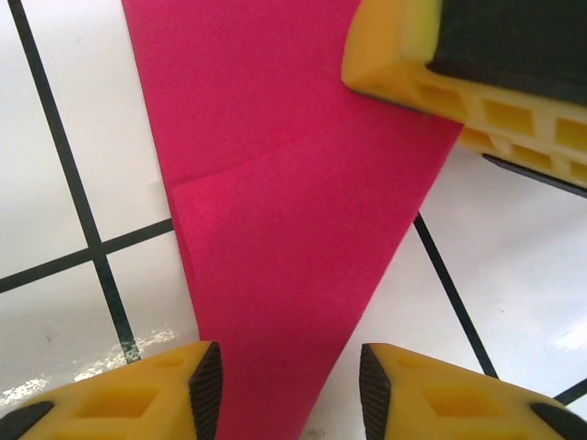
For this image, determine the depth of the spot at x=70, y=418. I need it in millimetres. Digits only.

60

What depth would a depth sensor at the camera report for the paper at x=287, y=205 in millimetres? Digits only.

115

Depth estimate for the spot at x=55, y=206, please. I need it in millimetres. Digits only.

118

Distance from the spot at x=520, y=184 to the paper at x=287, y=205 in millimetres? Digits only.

92

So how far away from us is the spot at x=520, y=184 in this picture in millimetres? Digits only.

147

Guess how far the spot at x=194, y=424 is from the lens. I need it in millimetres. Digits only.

72

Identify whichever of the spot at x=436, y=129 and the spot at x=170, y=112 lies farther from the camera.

spot at x=170, y=112

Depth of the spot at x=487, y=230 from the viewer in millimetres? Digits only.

140

